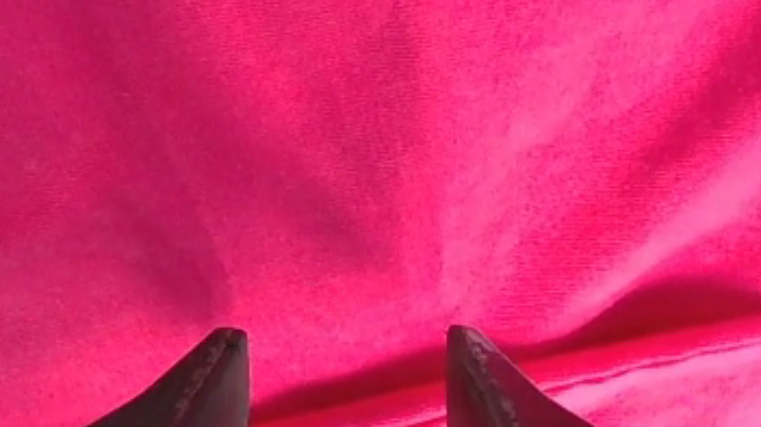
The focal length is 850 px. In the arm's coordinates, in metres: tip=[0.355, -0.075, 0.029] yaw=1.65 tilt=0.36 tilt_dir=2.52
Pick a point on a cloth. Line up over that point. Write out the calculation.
Cloth: at (70, 44)
Spot straight below the gripper: (333, 318)
Error right in the picture: about -0.036 m
Error up in the picture: about 0.057 m
Picture right, in the arm's axes = (cos(yaw), sin(yaw)) = (cos(1.65), sin(1.65)) = (-0.079, 0.997)
Picture up, in the arm's axes = (-sin(yaw), cos(yaw)) = (-0.997, -0.079)
Move = error right * picture right + error up * picture up = -0.036 * (-0.079, 0.997) + 0.057 * (-0.997, -0.079) = (-0.054, -0.040) m
New position = tip + move = (0.355, -0.075) + (-0.054, -0.040) = (0.301, -0.115) m
Distance to move = sqrt((-0.054)^2 + (-0.040)^2) = 0.067 m
Already lined up (within 0.02 m)? 0.067 >= 0.02, so no
